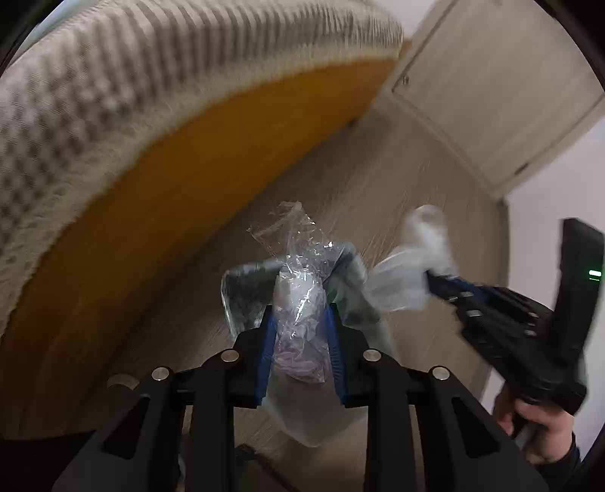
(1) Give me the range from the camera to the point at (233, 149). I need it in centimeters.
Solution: 24.4 cm
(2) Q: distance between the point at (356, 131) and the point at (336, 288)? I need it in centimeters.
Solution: 60.7 cm
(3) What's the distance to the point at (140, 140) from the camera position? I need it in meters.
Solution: 0.118 m
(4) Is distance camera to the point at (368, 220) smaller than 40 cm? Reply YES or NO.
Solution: NO
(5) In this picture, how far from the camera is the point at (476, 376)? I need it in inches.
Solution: 20.3 in
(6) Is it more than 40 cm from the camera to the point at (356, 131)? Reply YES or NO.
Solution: YES
